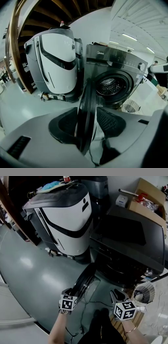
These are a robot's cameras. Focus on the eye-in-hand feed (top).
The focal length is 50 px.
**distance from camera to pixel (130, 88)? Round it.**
Maybe 17 inches.

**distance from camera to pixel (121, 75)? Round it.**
Maybe 14 inches.

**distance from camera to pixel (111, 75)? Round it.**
Maybe 15 inches.

